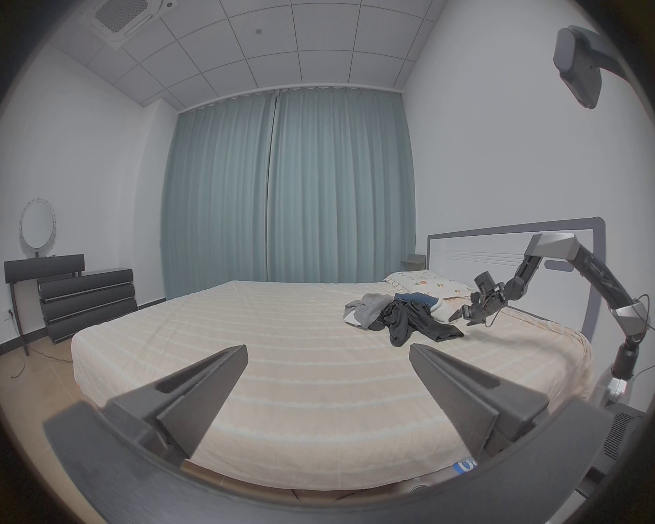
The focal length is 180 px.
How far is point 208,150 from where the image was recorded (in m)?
1.802

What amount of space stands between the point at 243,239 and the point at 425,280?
1836mm

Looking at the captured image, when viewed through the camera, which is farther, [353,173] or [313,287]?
[353,173]

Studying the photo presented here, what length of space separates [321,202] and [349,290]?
3.402 ft

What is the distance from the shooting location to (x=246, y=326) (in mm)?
667

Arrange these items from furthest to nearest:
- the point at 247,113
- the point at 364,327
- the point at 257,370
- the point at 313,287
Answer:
1. the point at 247,113
2. the point at 313,287
3. the point at 364,327
4. the point at 257,370

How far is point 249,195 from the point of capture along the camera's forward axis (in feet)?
6.095

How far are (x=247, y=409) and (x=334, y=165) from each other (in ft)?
6.907

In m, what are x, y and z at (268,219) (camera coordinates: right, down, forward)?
(-0.638, -0.463, 1.885)

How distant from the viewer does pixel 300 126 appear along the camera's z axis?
1796 mm

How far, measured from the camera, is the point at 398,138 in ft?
5.959

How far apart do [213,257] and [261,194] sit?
3.095 feet

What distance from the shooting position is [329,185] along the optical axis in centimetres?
186.2

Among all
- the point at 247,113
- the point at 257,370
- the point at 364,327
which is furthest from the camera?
the point at 247,113

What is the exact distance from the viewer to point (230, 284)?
58.82 inches

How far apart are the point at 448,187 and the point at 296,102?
205.1cm

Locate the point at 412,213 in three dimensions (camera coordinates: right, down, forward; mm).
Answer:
(1012, -564, 1909)

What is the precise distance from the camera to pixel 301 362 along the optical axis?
0.462 m

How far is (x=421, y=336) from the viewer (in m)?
0.581

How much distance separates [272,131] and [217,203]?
108.7 cm

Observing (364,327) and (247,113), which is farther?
(247,113)

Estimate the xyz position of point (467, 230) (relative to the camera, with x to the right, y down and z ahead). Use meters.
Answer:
(0.999, -0.220, 1.035)

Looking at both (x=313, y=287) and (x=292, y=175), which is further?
(x=292, y=175)
